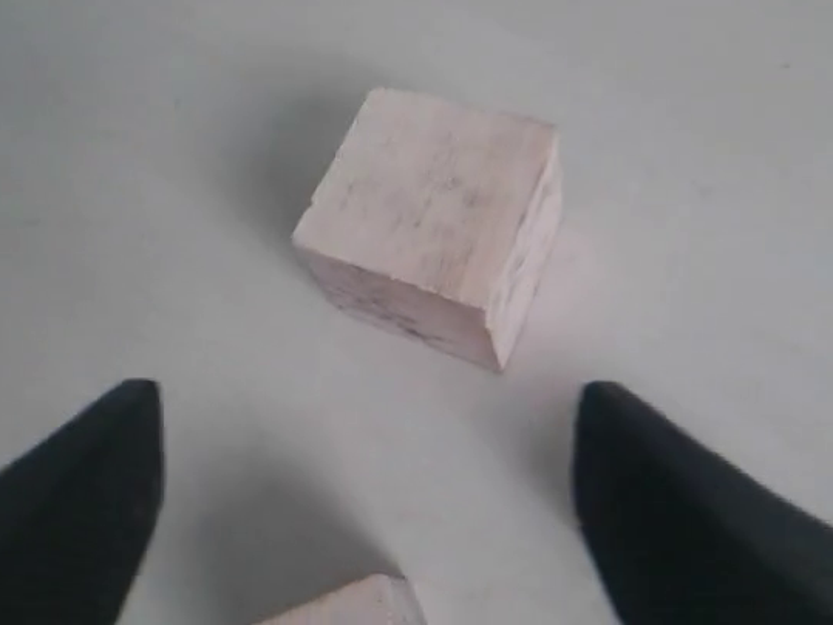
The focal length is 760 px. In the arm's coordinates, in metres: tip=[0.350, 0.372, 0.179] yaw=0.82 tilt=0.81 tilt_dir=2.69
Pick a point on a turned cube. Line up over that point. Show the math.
Turned cube: pixel (431, 225)
Going straight down, the gripper lands at: (504, 504)
Offset right in the image ≈ -0.010 m
Offset up in the image ≈ 0.086 m
Image right, in the arm's axes = (cos(yaw), sin(yaw)) = (cos(0.82), sin(0.82)) = (0.682, 0.731)
Image up, in the arm's axes = (-sin(yaw), cos(yaw)) = (-0.731, 0.682)
Move = offset right × image right + offset up × image up = -0.010 × (0.682, 0.731) + 0.086 × (-0.731, 0.682) = (-0.070, 0.051) m
Target = tip + move = (0.350, 0.372) + (-0.070, 0.051) = (0.280, 0.423) m
Distance to move = √((-0.070)² + 0.051²) = 0.087 m
Lined up before moving (within 0.02 m)? 0.087 ≥ 0.02, so no
